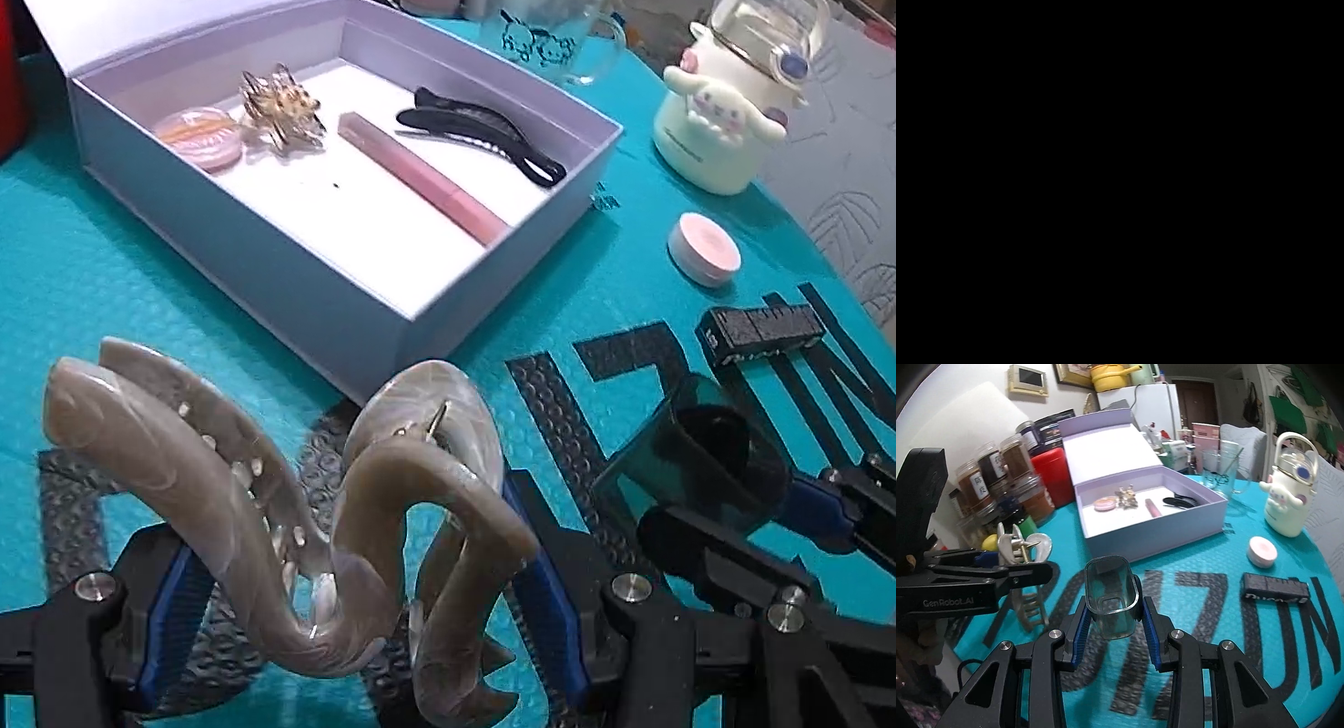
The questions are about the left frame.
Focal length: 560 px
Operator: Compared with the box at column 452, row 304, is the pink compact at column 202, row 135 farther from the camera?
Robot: yes
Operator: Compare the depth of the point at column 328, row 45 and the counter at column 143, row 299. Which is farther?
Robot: the point at column 328, row 45
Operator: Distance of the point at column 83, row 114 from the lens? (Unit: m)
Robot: approx. 0.216 m
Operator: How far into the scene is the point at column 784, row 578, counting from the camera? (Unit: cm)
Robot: approx. 11.3 cm
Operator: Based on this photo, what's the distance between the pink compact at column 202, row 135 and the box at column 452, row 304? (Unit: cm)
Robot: approx. 18.2 cm
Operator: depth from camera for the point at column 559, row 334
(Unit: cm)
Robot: approx. 26.9 cm
